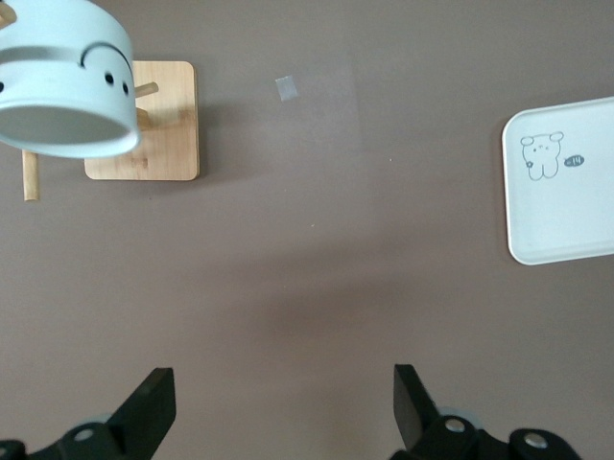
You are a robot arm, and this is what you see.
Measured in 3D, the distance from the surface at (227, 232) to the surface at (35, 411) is 0.44 m.
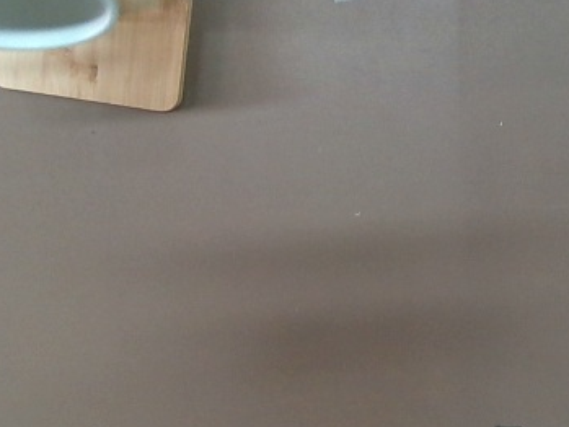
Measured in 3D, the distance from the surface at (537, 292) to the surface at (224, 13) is 0.36 m.
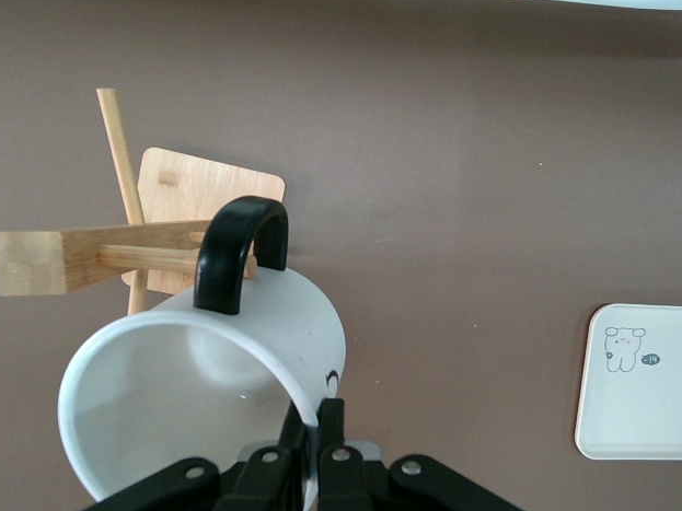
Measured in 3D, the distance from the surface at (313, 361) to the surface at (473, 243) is 0.42 m.
